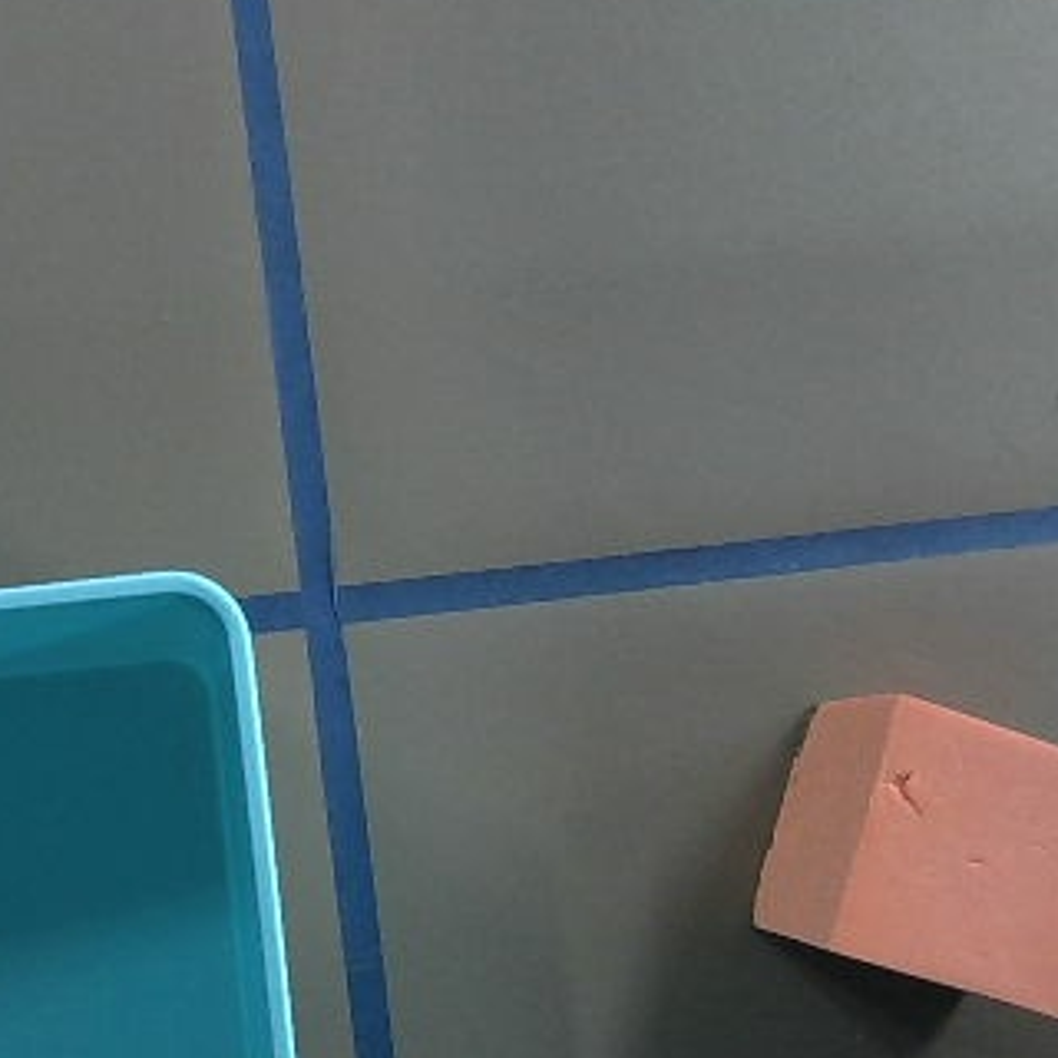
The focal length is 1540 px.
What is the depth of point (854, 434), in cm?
41.3
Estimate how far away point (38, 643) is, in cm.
34.1
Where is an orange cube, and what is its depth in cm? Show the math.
Pixel: (950, 848)
Endpoints: (916, 973), (989, 725)
Span in pixels = sqrt((989 - 916)^2 + (973 - 725)^2) = 259 px
True span: about 5.9 cm
Distance = focal length * true span / span in pixels = 1540 * 5.9 / 259 = 35.1 cm
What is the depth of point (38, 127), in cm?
39.8
